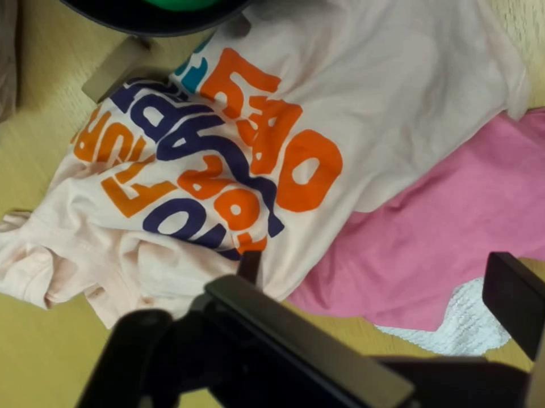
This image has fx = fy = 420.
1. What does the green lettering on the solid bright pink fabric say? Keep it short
No lettering visible, it's plain pink
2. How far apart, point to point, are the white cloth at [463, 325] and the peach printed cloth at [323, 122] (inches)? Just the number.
6.7
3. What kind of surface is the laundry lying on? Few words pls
A light wooden surface
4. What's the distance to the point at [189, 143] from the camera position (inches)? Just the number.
10.1
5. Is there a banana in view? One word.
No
